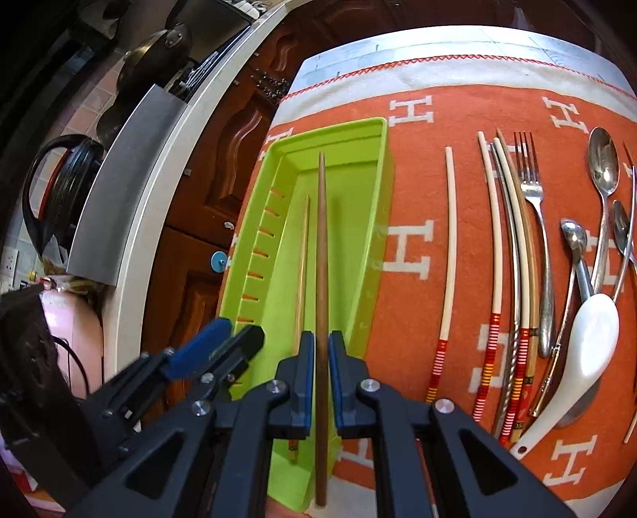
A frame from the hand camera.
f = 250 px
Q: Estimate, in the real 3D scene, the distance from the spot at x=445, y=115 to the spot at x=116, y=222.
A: About 43.4 cm
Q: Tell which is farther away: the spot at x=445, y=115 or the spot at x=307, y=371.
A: The spot at x=445, y=115
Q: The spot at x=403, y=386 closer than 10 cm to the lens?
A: No
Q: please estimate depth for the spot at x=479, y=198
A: About 14.5 cm
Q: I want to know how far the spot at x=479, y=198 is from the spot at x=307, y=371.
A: About 16.4 cm
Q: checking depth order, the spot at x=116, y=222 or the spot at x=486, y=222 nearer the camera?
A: The spot at x=486, y=222
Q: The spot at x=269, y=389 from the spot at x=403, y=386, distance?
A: About 10.8 cm
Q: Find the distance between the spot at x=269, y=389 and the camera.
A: About 7.7 cm
